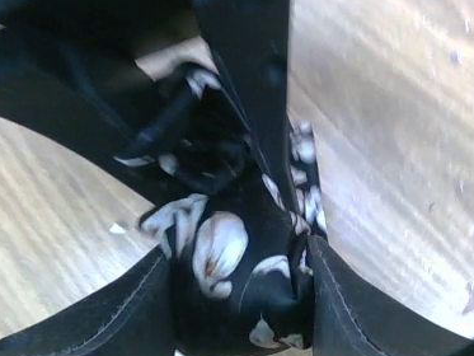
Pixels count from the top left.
How distant is the coil at pixel (230, 251) from the gripper fingertips?
A: 1.3 inches
B: 0.8 inches
B
